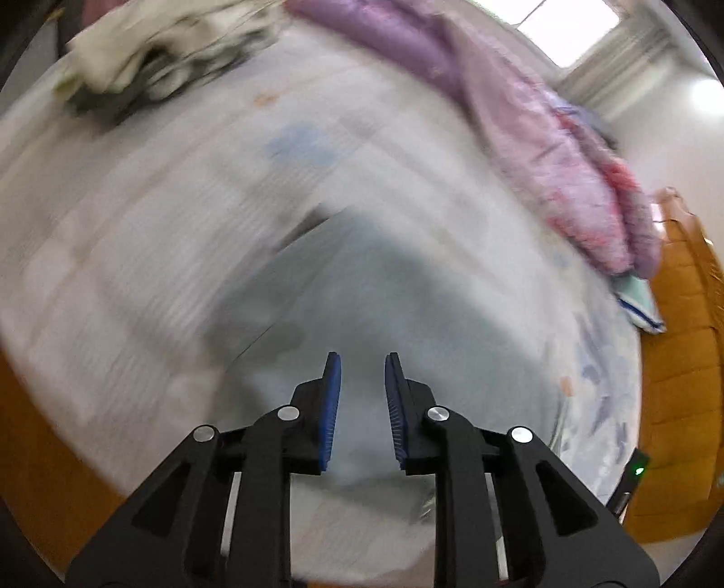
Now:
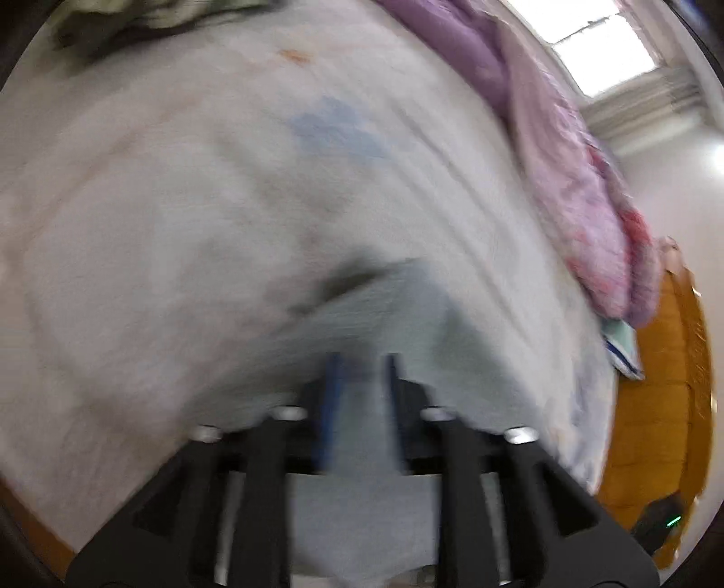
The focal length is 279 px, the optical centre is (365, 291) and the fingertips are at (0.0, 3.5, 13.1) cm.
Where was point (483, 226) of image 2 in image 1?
[437, 197]
